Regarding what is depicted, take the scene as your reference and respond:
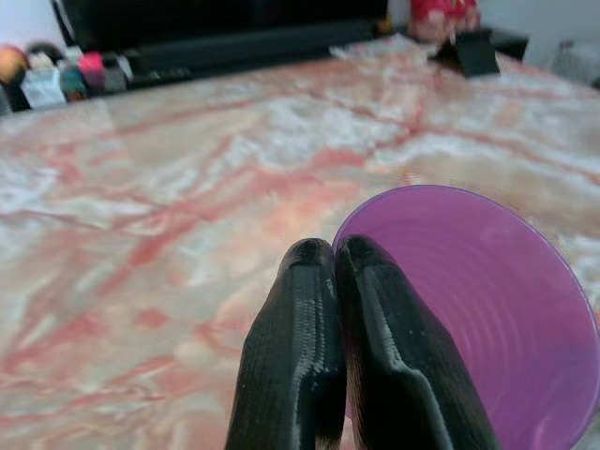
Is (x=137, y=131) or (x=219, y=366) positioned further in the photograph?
(x=137, y=131)

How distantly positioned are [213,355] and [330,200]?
0.187 m

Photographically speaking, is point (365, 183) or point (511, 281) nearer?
point (511, 281)

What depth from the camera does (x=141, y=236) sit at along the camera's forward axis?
1.161ft

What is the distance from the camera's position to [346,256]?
0.290ft

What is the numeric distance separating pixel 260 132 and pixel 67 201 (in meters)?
0.239

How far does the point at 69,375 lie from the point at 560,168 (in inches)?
18.62

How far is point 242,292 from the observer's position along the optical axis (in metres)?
0.292

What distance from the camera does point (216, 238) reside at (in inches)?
13.49

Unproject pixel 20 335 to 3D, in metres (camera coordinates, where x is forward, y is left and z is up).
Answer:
(0.279, 0.207, -0.080)

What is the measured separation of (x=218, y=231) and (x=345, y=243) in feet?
0.880

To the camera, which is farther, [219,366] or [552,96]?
[552,96]

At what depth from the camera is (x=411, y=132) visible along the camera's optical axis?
47.2 cm

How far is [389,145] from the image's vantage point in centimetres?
45.0

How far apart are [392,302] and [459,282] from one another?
79mm

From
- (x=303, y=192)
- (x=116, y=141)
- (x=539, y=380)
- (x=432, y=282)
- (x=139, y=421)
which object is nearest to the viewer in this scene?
(x=539, y=380)

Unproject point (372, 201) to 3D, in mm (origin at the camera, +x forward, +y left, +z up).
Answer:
(123, -23, 8)

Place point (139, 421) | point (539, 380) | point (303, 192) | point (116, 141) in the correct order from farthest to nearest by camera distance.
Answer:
point (116, 141) → point (303, 192) → point (139, 421) → point (539, 380)

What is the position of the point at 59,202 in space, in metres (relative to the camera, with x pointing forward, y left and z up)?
(0.411, 0.263, 0.025)

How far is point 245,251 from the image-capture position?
326 millimetres

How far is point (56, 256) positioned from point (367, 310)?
1.188 feet

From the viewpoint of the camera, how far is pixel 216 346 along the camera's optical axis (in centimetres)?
25.7

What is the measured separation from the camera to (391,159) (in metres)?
0.425
